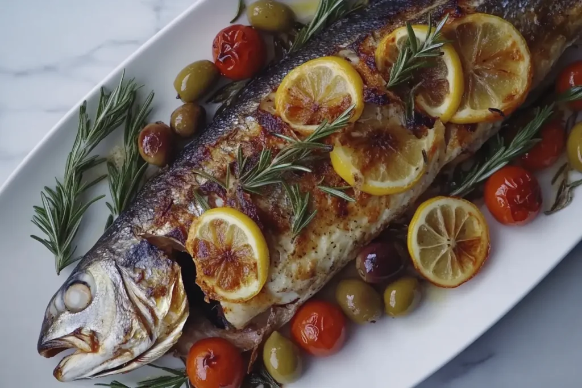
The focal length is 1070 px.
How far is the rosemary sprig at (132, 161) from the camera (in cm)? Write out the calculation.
Edge pixels: (153, 91), (105, 228)
Actual size: about 8.9 cm
Size in pixels = sqrt((153 - 105)^2 + (228 - 91)^2) = 145 px
Depth = focal length * actual size / size in pixels = 1070 * 8.9 / 145 = 65.7 cm
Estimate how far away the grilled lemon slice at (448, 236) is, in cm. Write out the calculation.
Edge pixels: (448, 196), (448, 287)
Actual size: about 5.3 cm
Size in pixels = 287 - 196 = 91 px
Depth = focal length * actual size / size in pixels = 1070 * 5.3 / 91 = 62.3 cm
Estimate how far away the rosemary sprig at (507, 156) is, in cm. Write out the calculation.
Edge pixels: (449, 194), (553, 104)
Actual size: about 8.2 cm
Size in pixels = sqrt((553 - 449)^2 + (194 - 104)^2) = 138 px
Depth = focal length * actual size / size in pixels = 1070 * 8.2 / 138 = 63.6 cm
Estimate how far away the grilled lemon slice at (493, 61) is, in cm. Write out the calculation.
Edge pixels: (480, 12), (480, 122)
Actual size: about 6.3 cm
Size in pixels = 122 - 12 = 110 px
Depth = focal length * actual size / size in pixels = 1070 * 6.3 / 110 = 61.3 cm
